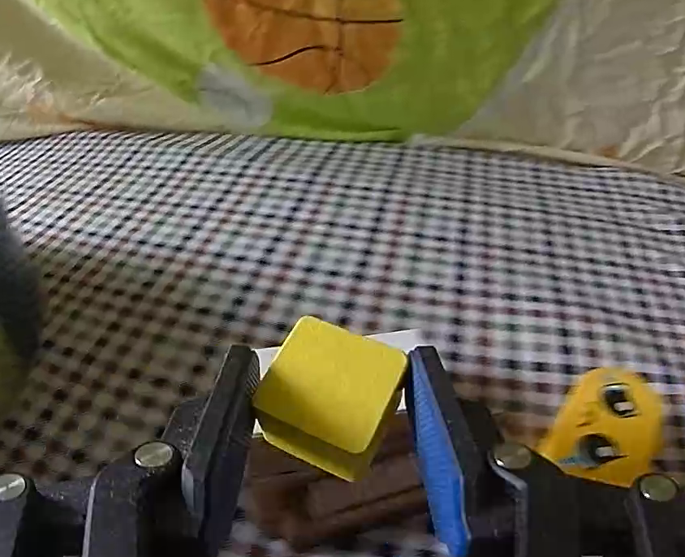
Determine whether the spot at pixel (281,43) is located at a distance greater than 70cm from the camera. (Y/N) N
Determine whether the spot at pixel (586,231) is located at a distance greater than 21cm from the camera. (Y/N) Y
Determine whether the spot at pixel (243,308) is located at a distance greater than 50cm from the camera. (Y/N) N
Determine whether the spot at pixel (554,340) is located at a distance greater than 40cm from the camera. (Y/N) N
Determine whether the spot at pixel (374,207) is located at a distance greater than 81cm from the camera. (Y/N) N
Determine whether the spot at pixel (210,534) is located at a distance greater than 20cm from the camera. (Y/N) N
